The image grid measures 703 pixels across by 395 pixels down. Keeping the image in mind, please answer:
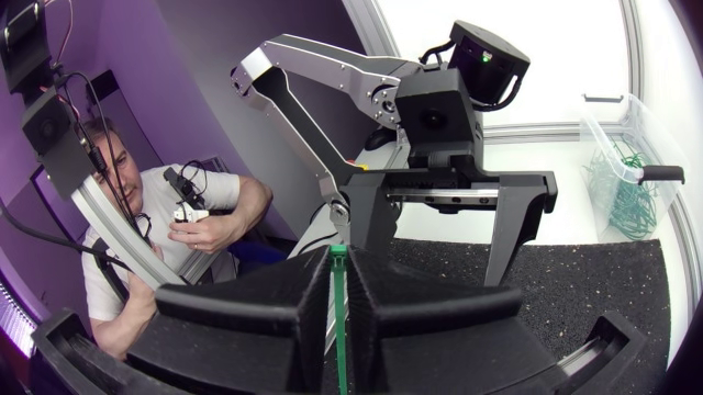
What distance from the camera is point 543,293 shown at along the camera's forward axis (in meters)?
0.247

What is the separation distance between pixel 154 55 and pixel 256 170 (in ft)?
3.232

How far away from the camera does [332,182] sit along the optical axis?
1.319 ft

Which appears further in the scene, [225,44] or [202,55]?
[225,44]

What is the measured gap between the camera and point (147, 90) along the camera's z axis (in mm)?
1280

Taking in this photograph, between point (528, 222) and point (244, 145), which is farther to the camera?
point (244, 145)

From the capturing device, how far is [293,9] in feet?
4.394

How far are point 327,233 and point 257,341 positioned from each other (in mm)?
559

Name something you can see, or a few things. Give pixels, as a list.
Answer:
- cable tie (342,319)

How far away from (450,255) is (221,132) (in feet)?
3.980

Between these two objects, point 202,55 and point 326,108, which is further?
point 326,108

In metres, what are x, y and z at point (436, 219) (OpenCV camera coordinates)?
(0.194, 0.071, 0.481)

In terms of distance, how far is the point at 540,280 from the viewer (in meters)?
0.264

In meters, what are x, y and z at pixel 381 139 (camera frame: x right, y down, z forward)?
(0.137, -0.153, 0.829)

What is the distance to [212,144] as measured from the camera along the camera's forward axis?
1.315 m

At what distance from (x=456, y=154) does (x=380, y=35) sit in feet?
1.818

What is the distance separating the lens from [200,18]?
0.945 metres

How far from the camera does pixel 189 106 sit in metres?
1.175
